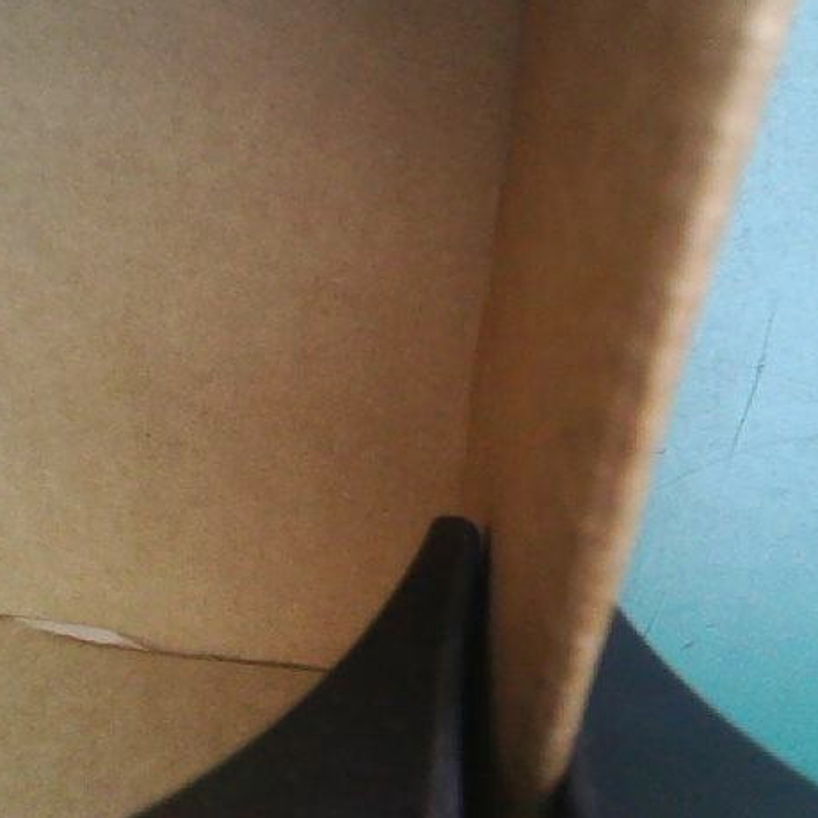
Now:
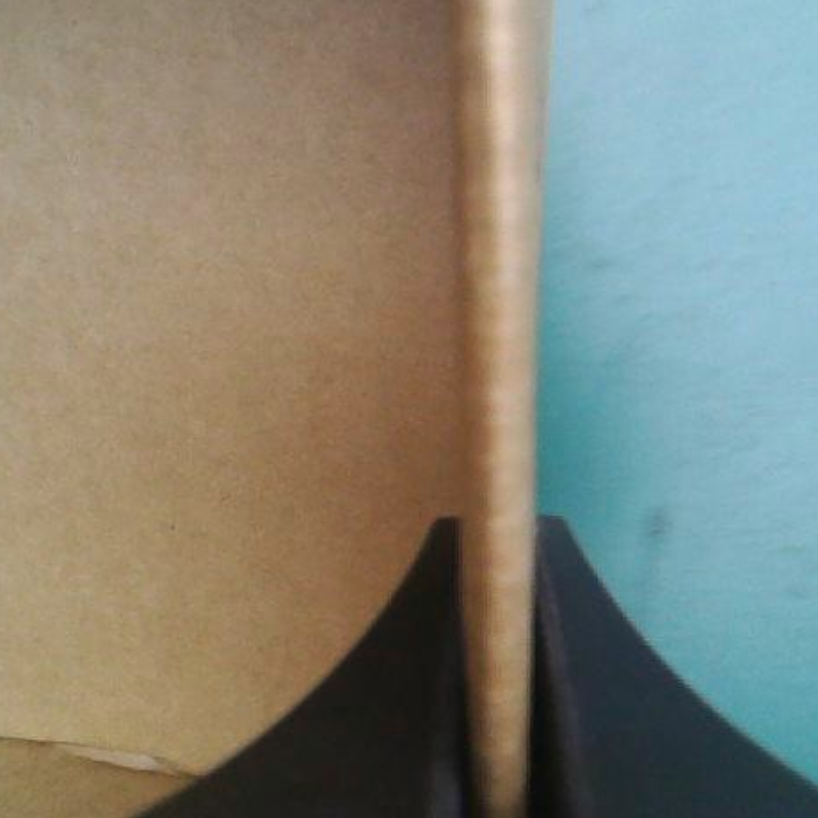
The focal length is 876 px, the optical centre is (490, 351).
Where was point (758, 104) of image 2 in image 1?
out of view
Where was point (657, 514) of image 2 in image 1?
out of view
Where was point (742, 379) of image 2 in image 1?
out of view
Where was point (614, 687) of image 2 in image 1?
on the gripper
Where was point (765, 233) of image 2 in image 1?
out of view
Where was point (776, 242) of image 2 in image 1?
out of view
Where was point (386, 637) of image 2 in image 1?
on the gripper
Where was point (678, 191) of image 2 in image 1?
out of view
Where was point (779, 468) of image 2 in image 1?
out of view
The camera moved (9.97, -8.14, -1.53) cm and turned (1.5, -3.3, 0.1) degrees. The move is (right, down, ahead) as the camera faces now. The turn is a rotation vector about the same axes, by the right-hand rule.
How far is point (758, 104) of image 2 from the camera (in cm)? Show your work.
Match in image 1: out of view, so can't triangulate
Estimated depth ~ 24.5 cm
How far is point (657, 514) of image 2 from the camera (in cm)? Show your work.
Match in image 1: out of view, so can't triangulate
Estimated depth ~ 25.6 cm
